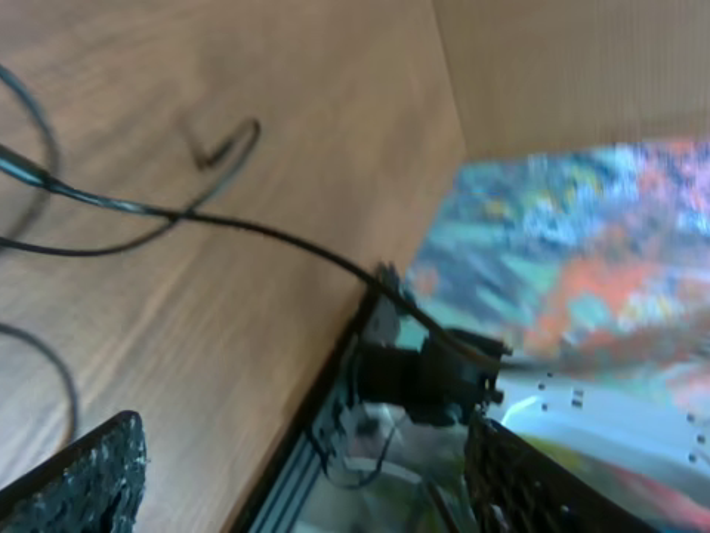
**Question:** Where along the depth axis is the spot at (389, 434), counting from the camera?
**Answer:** 493 mm from the camera.

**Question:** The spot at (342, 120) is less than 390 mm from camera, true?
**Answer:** No.

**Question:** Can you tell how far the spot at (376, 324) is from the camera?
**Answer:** Depth: 560 mm.

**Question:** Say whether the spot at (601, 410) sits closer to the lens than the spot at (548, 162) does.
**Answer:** Yes.

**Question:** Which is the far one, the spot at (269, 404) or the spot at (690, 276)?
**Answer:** The farther one is the spot at (690, 276).

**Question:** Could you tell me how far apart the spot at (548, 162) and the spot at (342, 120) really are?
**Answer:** About 507 mm apart.

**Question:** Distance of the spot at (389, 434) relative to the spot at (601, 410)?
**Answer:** Around 192 mm.

